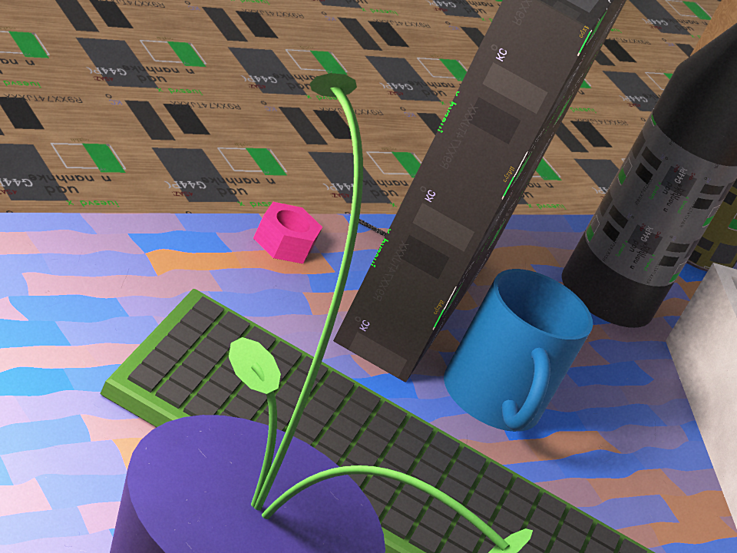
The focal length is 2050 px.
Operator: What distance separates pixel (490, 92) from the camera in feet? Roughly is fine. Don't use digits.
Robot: Four feet
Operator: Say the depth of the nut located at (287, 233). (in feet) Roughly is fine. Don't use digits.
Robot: Five feet
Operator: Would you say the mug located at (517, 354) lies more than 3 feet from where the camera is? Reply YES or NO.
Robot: YES
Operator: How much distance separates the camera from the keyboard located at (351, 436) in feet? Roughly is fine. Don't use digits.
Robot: Four feet
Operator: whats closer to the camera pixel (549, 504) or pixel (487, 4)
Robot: Pixel (549, 504)
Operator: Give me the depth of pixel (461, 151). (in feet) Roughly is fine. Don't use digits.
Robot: Four feet
